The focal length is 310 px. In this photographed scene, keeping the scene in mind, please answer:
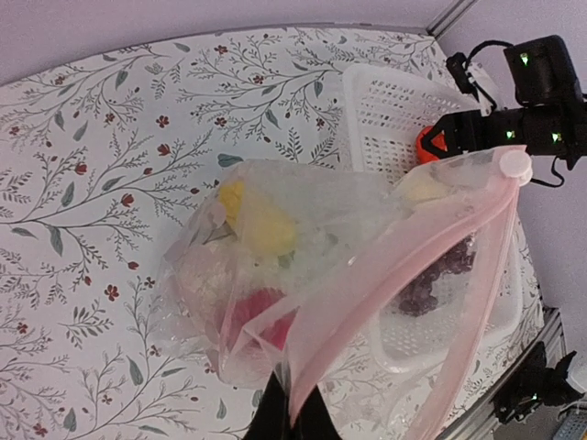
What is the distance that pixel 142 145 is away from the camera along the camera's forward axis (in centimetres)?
34.2

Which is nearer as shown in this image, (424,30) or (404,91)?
(404,91)

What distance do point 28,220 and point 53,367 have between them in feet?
0.56

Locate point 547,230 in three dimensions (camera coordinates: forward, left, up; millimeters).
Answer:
(528, -564, -32)

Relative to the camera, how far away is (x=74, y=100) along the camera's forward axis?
1.062 ft

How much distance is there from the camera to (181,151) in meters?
0.35

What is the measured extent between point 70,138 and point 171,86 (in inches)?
5.84

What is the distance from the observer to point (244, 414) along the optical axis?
1.005 feet

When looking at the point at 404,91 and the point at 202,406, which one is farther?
the point at 404,91

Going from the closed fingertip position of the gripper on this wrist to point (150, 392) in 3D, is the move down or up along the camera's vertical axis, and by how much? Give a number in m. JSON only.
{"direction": "down", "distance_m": 0.142}

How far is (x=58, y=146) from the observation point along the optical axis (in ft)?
1.01

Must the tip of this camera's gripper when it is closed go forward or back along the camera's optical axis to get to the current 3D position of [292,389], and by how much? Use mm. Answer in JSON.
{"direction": "back", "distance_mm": 19}

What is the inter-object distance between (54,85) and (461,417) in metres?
0.80

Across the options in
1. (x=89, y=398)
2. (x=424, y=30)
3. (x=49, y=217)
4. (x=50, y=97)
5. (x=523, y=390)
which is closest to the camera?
(x=89, y=398)

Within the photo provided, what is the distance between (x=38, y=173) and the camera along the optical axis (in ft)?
0.96

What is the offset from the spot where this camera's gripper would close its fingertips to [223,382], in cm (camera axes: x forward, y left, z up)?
(20.4, 7.2, -12.7)

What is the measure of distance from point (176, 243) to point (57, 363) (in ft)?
0.67

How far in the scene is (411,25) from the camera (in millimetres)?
588

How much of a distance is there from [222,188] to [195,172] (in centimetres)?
4.3

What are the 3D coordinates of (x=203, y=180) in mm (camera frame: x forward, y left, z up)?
(356, 102, 42)

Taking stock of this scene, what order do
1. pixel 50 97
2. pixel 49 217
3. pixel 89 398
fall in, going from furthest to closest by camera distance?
pixel 50 97
pixel 49 217
pixel 89 398

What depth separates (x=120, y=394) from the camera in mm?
270

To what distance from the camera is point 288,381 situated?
0.253 ft

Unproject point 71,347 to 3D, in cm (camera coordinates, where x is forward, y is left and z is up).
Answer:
(26.5, 24.1, -14.5)

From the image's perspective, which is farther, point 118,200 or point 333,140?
point 333,140

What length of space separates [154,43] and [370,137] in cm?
34.8

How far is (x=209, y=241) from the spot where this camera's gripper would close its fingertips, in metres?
0.24
